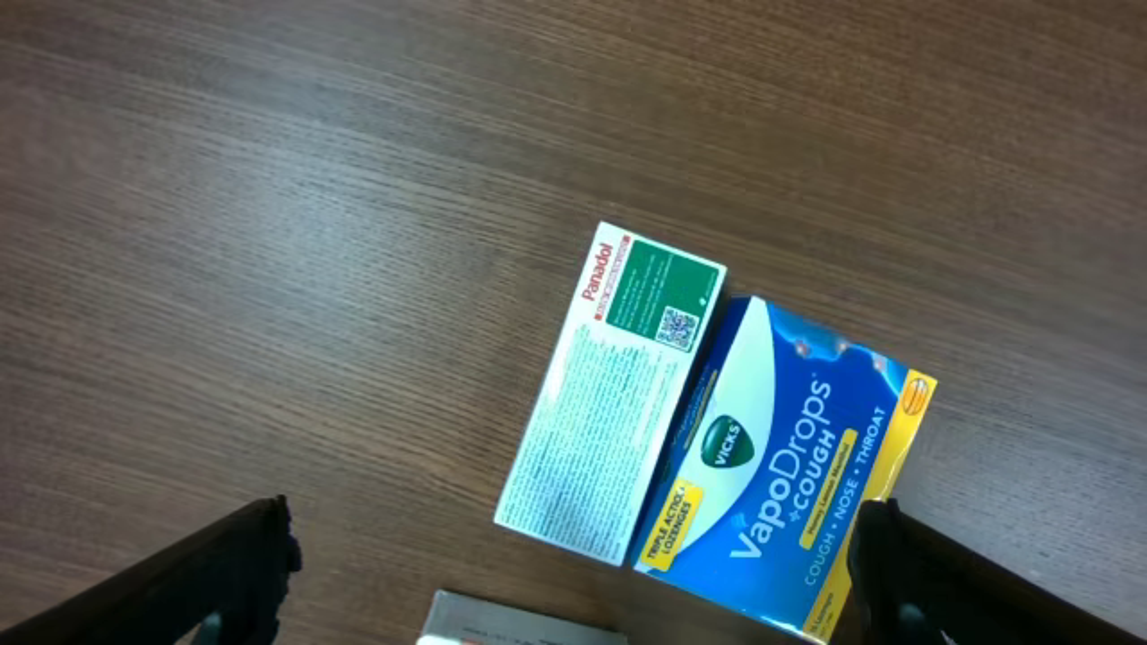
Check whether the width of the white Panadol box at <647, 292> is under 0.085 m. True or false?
true
